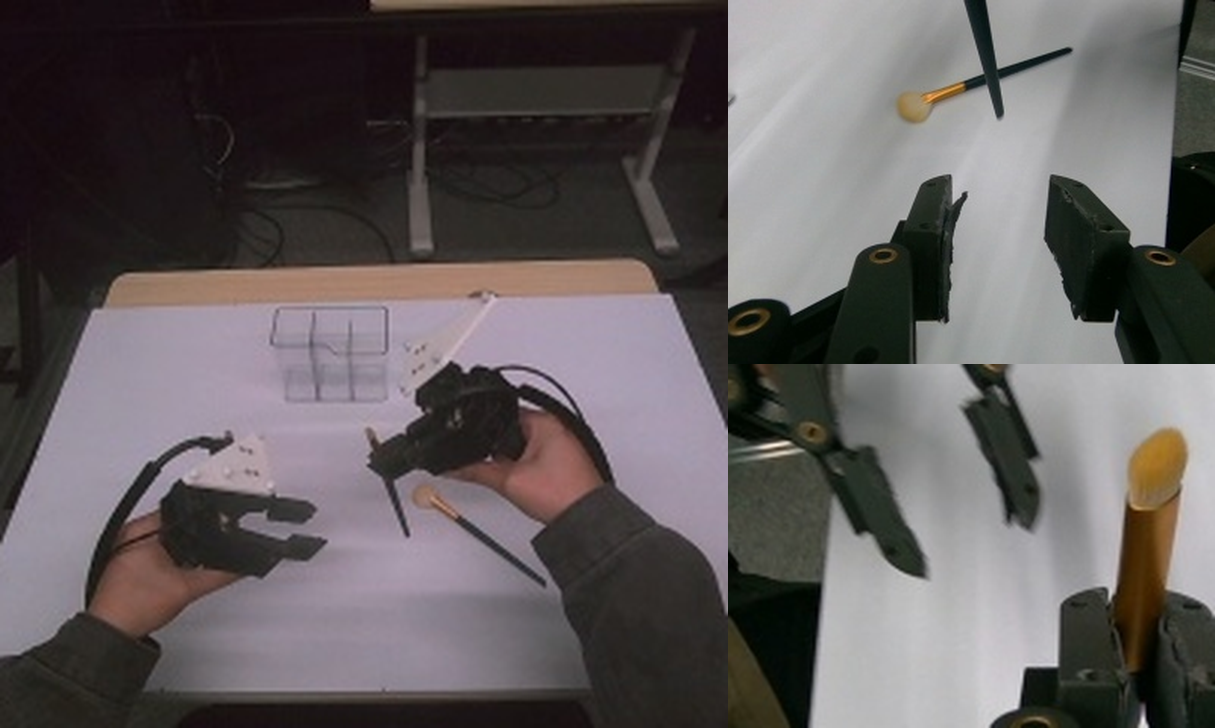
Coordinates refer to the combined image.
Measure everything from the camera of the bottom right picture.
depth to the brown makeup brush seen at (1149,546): 8.2 cm.
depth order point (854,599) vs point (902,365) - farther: Point (902,365).
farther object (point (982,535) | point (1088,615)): Point (982,535).
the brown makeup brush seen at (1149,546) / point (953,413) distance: 28.9 cm.
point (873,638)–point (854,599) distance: 2.6 cm.
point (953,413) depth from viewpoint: 35.8 cm.
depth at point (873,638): 28.9 cm.
